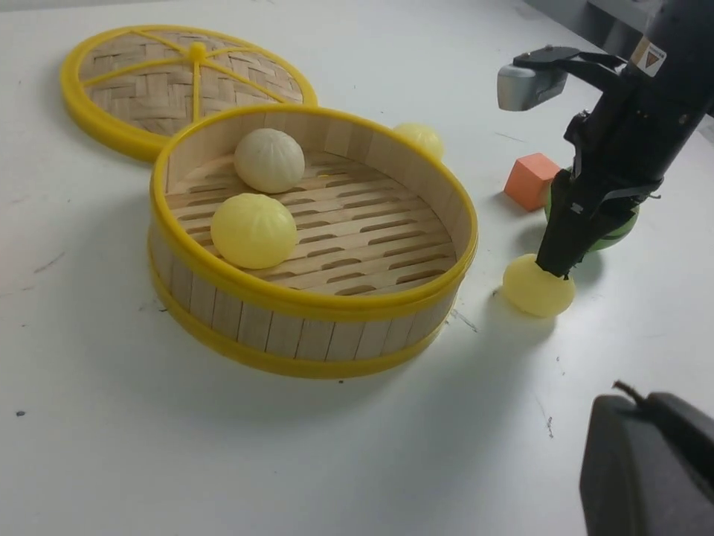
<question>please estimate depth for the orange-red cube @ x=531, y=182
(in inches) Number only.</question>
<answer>24.6</answer>
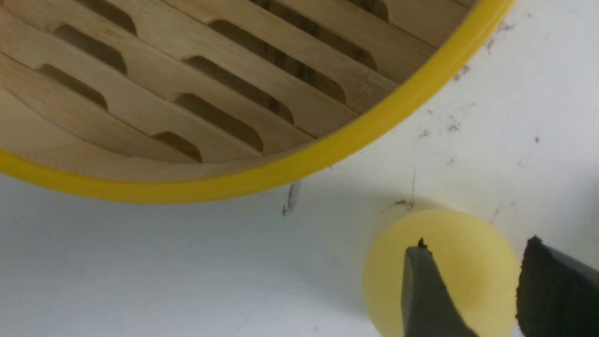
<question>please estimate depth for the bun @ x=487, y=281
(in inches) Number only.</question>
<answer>5.2</answer>
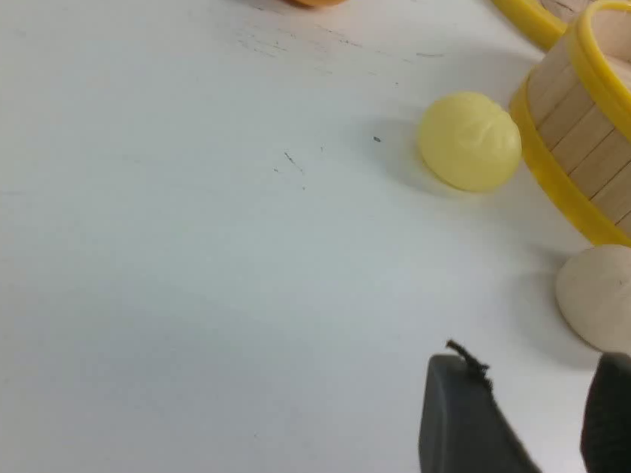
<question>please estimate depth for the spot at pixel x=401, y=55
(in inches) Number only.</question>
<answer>17.1</answer>
